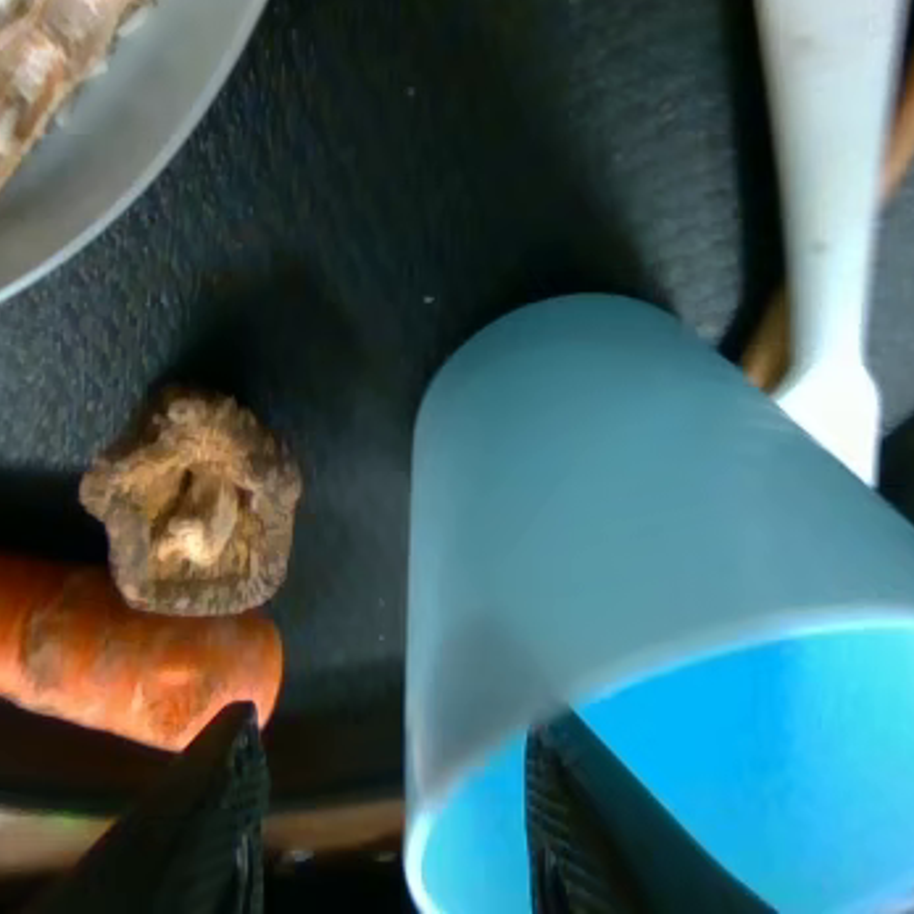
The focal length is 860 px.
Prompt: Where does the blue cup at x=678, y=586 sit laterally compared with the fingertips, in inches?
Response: Roughly 1.2 in to the right.

